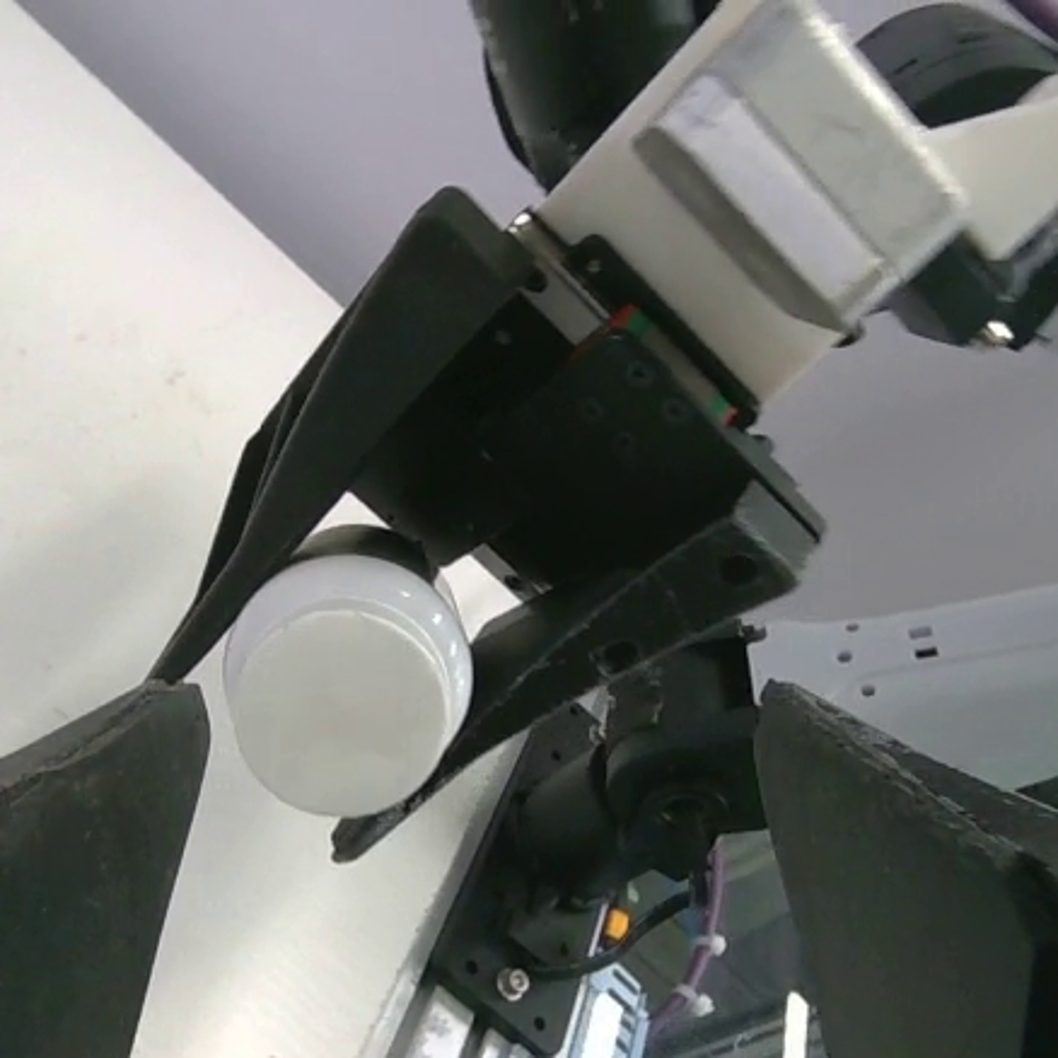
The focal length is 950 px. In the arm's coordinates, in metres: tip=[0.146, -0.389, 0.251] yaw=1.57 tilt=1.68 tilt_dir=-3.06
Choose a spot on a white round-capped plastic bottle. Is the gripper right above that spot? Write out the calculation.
White round-capped plastic bottle: at (346, 665)
Going straight down, the gripper lands at: (353, 810)
Error right in the image ≈ -0.012 m
Error up in the image ≈ 0.017 m
Image right, in the arm's axes = (cos(yaw), sin(yaw)) = (cos(1.57), sin(1.57)) = (0.001, 1.000)
Image up, in the arm's axes = (-sin(yaw), cos(yaw)) = (-1.000, 0.001)
Move = error right × image right + error up × image up = -0.012 × (0.001, 1.000) + 0.017 × (-1.000, 0.001) = (-0.017, -0.012) m
New position = tip + move = (0.146, -0.389) + (-0.017, -0.012) = (0.129, -0.401) m
Length of the move = √((-0.017)² + (-0.012)²) = 0.021 m
Lined up (within 0.02 m)? 0.021 ≥ 0.02, so no
